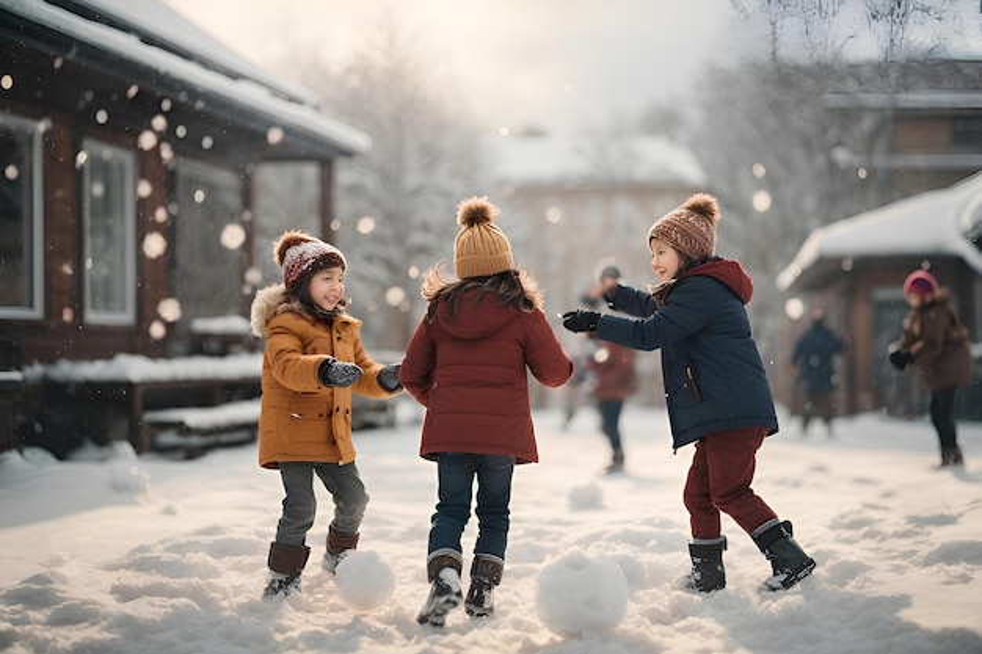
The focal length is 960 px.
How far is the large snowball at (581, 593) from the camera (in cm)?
332.4
